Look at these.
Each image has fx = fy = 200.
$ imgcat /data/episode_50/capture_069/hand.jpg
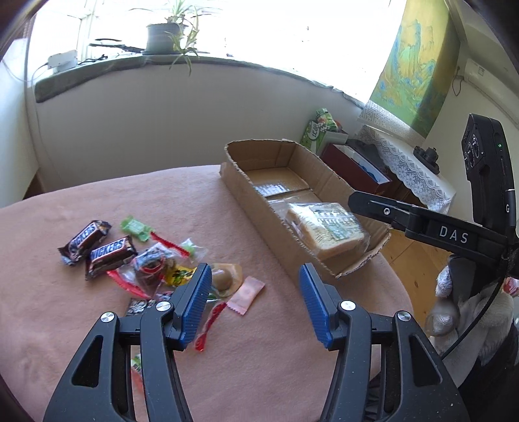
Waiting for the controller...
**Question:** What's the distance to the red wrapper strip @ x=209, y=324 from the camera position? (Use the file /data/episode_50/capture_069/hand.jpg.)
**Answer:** Around 168mm

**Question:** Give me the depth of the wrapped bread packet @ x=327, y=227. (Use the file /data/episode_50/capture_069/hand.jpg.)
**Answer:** Around 256mm

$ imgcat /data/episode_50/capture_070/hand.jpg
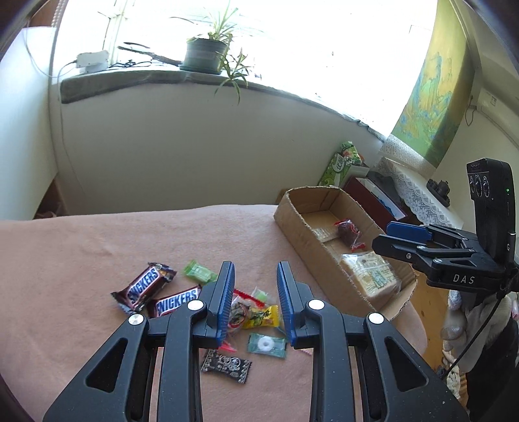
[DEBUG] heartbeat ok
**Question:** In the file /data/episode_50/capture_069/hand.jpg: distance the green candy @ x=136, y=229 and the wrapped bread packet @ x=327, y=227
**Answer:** Around 253mm

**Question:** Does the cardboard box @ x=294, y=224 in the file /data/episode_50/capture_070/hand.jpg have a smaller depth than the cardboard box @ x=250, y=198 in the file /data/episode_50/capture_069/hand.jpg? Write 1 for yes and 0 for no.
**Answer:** 0

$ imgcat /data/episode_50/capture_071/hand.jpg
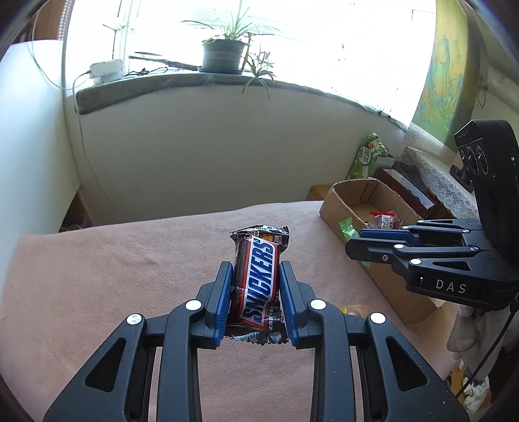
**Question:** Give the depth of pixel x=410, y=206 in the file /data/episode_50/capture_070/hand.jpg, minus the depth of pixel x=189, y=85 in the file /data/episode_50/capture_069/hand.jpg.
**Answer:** 399mm

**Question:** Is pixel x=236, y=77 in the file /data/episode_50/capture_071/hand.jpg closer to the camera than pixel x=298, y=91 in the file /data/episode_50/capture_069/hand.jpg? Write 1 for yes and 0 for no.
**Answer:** 1

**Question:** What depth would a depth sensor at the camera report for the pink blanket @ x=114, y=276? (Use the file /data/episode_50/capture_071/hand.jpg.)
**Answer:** Around 196mm

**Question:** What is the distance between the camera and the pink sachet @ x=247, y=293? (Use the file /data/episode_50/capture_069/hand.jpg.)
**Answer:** Around 205mm

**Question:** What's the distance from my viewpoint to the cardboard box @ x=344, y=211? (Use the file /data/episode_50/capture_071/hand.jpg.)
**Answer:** Around 277mm

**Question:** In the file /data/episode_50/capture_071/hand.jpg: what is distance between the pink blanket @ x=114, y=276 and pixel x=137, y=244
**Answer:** Around 59mm

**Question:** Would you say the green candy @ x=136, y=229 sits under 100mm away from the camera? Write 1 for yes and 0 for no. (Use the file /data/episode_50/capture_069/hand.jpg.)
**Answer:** 0

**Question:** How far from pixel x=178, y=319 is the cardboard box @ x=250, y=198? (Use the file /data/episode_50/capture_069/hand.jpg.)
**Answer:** Around 200mm

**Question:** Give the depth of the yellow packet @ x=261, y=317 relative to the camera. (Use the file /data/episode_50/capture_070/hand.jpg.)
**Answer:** Around 213mm

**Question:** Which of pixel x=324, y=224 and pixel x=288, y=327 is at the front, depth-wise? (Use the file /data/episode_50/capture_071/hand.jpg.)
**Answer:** Pixel x=288, y=327

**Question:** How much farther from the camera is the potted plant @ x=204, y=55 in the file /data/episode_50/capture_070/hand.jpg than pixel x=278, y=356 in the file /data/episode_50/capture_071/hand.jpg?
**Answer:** 269mm

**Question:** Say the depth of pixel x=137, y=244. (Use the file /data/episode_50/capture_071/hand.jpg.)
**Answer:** Around 239mm

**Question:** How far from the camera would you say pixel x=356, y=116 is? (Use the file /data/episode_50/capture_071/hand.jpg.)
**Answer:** Around 710mm

